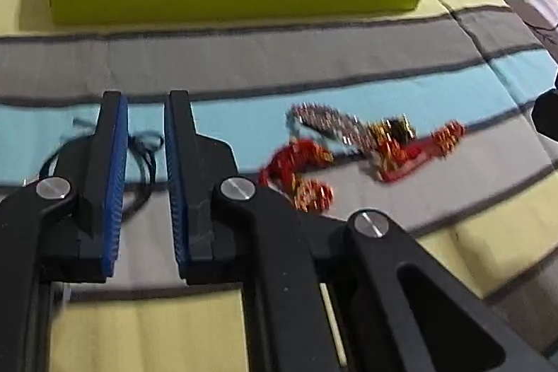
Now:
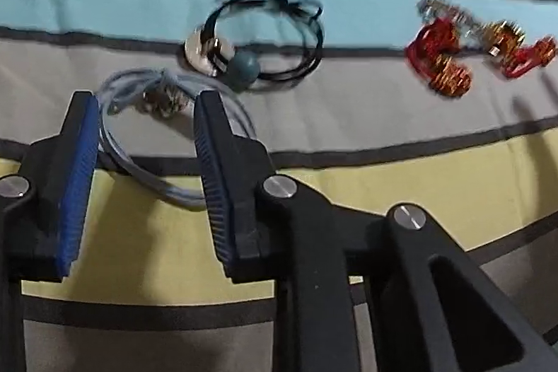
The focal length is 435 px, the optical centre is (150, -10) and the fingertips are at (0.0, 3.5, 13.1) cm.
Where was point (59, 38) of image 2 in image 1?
out of view
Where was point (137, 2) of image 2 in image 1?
out of view
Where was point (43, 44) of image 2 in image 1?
out of view
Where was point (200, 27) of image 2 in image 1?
[40, 170]
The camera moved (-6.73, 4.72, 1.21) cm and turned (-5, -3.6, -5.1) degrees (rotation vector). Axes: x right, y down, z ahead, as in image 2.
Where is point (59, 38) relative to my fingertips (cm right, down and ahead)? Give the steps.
Same point in image 1: out of view, so can't triangulate
Depth ≈ 17.3 cm
Right of the camera = (x - centre x) * depth / focal length = (59 - 150) * 17.3 / 435 = -3.6 cm
Down from the camera = (y - centre y) * depth / focal length = (38 - (-10)) * 17.3 / 435 = 1.9 cm
Offset = (right, down, depth) - fingertips = (-3.6, 1.9, 17.3) - (0.0, 3.5, 13.1) = (-3.6, -1.6, 4.2) cm
Between the fingers? no
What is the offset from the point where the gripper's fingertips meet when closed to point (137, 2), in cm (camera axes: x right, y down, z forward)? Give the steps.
Same point in image 1: out of view, so can't triangulate
Depth ≈ 19.3 cm
Right of the camera = (x - centre x) * depth / focal length = (137 - 150) * 19.3 / 435 = -0.6 cm
Down from the camera = (y - centre y) * depth / focal length = (2 - (-10)) * 19.3 / 435 = 0.5 cm
Offset = (right, down, depth) - fingertips = (-0.6, 0.5, 19.3) - (0.0, 3.5, 13.1) = (-0.6, -3.0, 6.2) cm
Between the fingers? no
